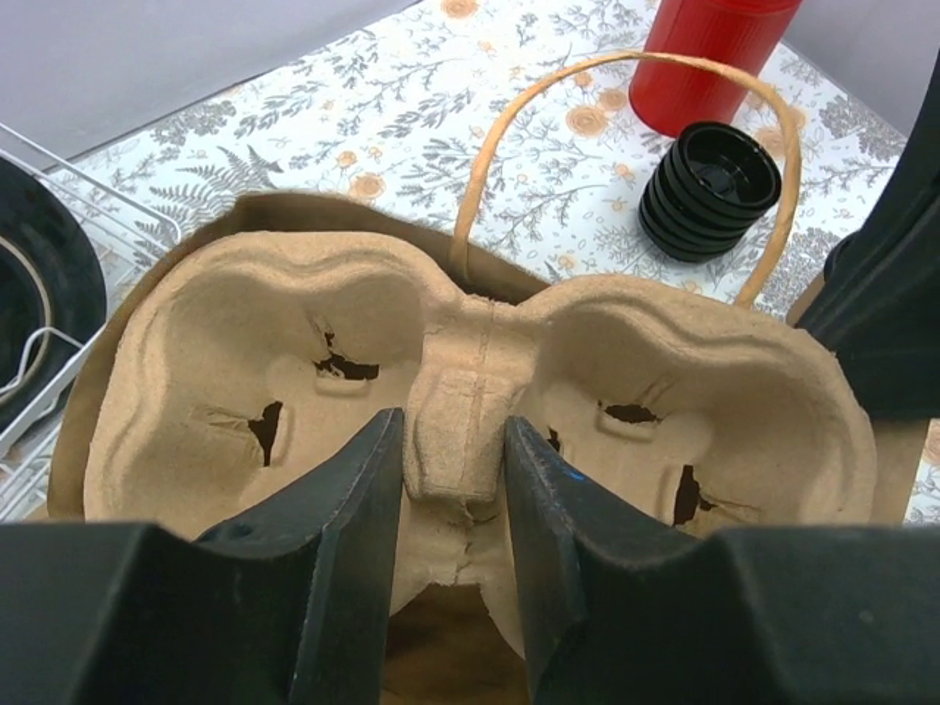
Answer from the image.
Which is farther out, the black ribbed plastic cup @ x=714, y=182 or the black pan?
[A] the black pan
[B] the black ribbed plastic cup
[B] the black ribbed plastic cup
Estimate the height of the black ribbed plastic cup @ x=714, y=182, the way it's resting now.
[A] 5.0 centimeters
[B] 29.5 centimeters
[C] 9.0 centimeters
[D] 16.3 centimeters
[C] 9.0 centimeters
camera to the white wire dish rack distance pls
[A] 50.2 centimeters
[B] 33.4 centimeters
[A] 50.2 centimeters
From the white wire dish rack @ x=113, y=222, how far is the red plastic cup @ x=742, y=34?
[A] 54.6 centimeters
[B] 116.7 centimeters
[A] 54.6 centimeters
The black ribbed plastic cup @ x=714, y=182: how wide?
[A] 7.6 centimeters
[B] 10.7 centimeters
[B] 10.7 centimeters
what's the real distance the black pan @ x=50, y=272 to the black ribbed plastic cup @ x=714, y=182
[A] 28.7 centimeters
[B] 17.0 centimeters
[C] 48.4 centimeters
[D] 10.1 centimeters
[C] 48.4 centimeters
